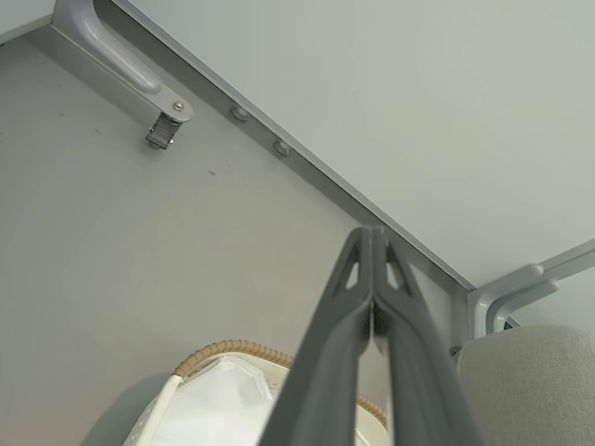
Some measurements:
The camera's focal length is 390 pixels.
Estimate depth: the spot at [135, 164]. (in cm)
About 63.6 cm from the camera.
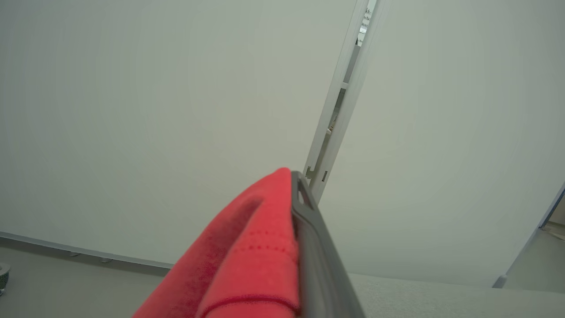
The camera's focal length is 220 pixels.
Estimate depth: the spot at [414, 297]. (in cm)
About 43.1 cm from the camera.
